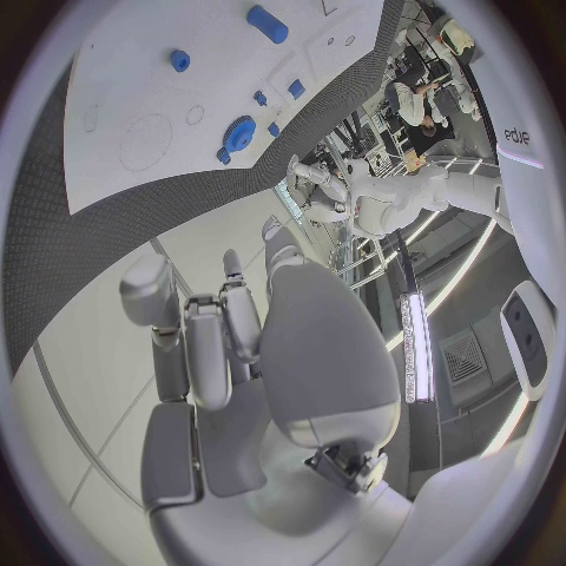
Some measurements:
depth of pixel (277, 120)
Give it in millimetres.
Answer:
274
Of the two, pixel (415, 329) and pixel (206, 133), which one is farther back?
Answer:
pixel (415, 329)
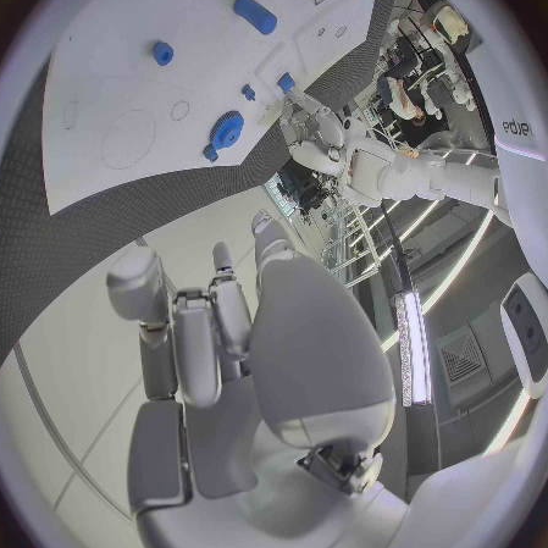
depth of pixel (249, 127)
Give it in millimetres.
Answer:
282
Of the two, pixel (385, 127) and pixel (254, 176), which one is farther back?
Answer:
pixel (385, 127)
